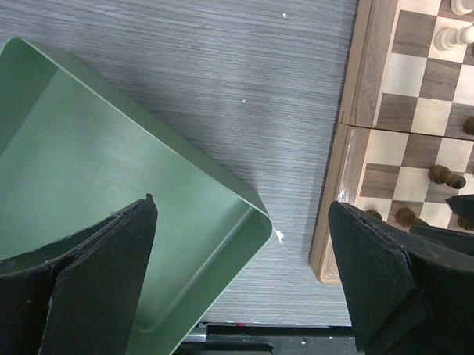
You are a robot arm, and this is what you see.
Question: Find the distance between the dark brown pawn @ (439,174) and the camera. Reply in plain English.
Answer: The dark brown pawn @ (439,174) is at a depth of 250 mm.

Question: Can you see if the dark brown pawn @ (439,174) is left of the fingertips? (yes/no)
Answer: No

Question: How far do the fingertips need to slide left or right to match up with the pale pawn @ (449,37)? Reply in plain English.
Answer: Laterally, the pale pawn @ (449,37) lies away from the gripper tips by 149 mm right.

Question: How far ahead, along the approach direction, is the checked wooden board @ (411,93) from the gripper fingers? Reply in plain English.
Answer: Only counting the approach direction, the checked wooden board @ (411,93) is forward of the fingertip plane by 116 mm.

Question: what's the forward distance to the pale pawn @ (449,37) from the fingertips along the tool axis
Reply in plain English.
Answer: The approach depth from the fingertips to the pale pawn @ (449,37) is about 133 mm.

Question: How far sideways must you move the gripper to be aligned with the checked wooden board @ (411,93)? Reply in plain English.
Answer: Lining my fingers up with the checked wooden board @ (411,93) takes a sideways move of 130 mm right.

